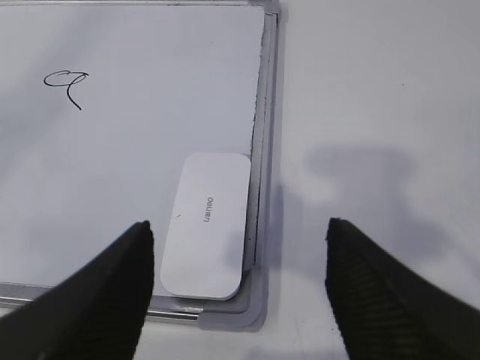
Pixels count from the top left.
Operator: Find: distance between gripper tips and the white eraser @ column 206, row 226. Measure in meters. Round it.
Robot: 0.18 meters away.
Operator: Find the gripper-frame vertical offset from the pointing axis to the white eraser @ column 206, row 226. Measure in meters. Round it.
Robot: It's 0.09 meters down in the gripper's frame.
